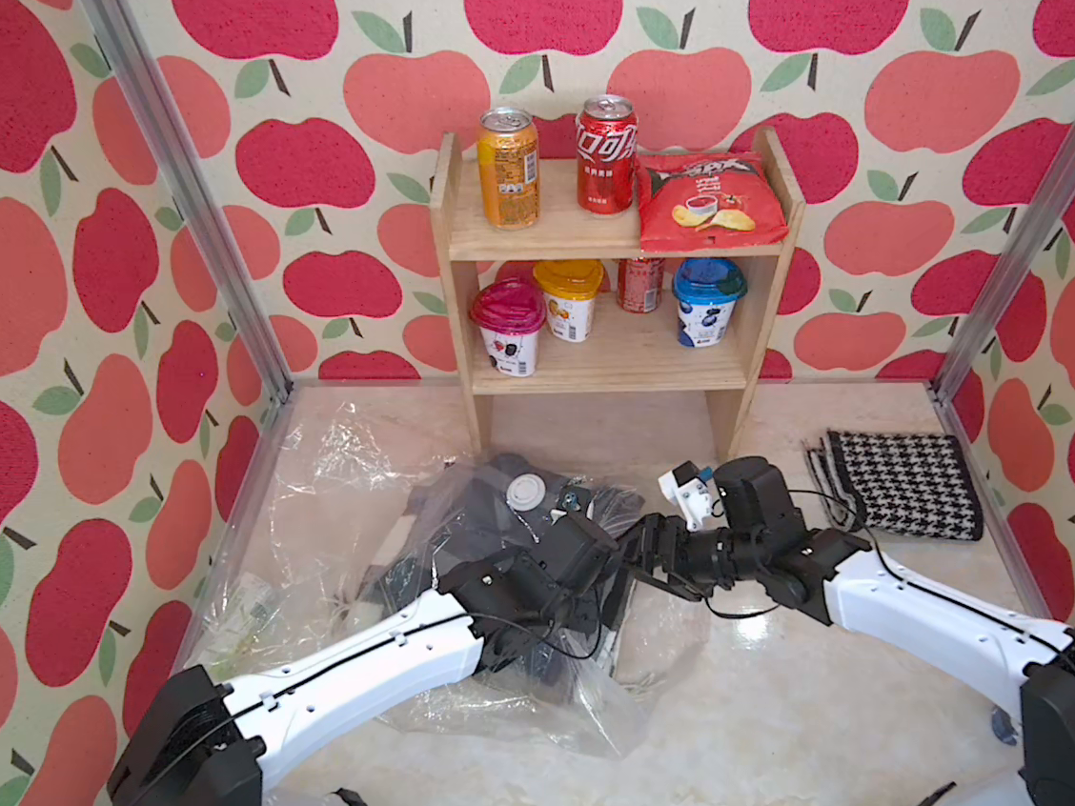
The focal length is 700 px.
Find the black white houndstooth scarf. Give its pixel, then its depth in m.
(923, 483), 1.042 m
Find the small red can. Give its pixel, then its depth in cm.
(639, 283), 98.2 cm
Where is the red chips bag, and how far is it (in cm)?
(688, 201), 76.3 cm
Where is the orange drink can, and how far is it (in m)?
(511, 167), 0.729 m
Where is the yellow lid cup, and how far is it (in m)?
(569, 288), 0.920 m
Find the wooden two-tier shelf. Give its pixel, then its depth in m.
(638, 351), 0.986 m
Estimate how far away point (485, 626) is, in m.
0.547
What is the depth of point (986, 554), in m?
1.019
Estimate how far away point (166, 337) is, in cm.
94.1
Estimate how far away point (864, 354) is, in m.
1.227
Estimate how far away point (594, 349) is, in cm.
99.4
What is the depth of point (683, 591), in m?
0.772
